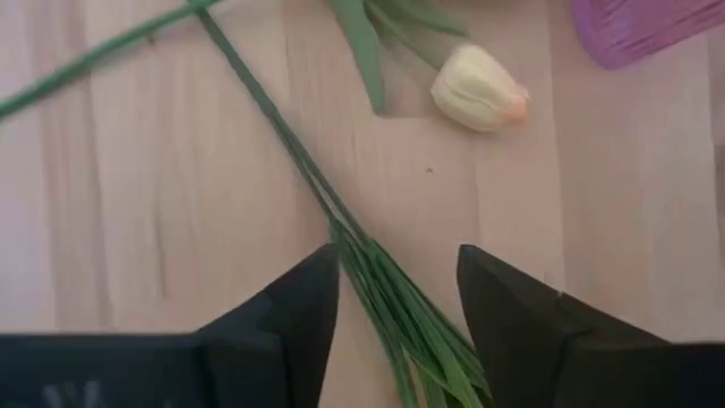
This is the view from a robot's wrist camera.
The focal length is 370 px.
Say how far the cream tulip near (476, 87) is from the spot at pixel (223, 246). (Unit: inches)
Close to 5.6 inches.
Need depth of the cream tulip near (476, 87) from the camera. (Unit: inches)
It's about 6.7 inches away.
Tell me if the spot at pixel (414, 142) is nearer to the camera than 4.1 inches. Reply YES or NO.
NO
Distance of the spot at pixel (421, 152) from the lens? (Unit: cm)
Somewhere near 18.9 centimeters.
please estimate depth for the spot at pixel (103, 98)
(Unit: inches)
Maybe 6.8 inches.
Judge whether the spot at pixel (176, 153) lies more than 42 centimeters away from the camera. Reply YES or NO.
NO
